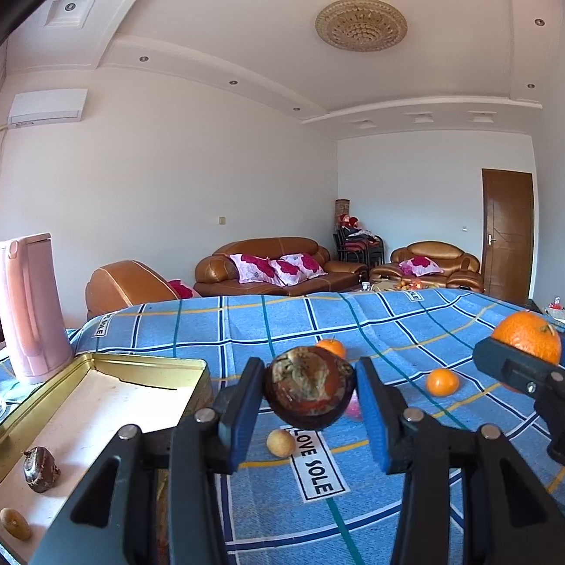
> Is the breadth of the dark brown mangosteen smaller than 9 centimetres? Write 1 for yes and 0 for no.
1
> Who's closer to the camera, the dark brown mangosteen or the door?
The closer one is the dark brown mangosteen.
> I'd like the distance from the camera to the gold tin tray. (in cm)
Looks like 27.5 centimetres.
